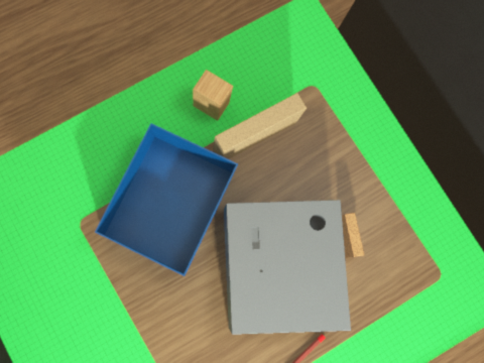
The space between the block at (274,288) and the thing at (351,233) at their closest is 0.015 m.
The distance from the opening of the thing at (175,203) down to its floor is 0.077 m.
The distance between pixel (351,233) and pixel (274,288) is 0.165 m.
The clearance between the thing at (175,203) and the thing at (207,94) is 0.074 m.
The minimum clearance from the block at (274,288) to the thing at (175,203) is 0.011 m.
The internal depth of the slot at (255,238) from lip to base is 0.005 m.
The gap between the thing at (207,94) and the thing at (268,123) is 0.042 m.
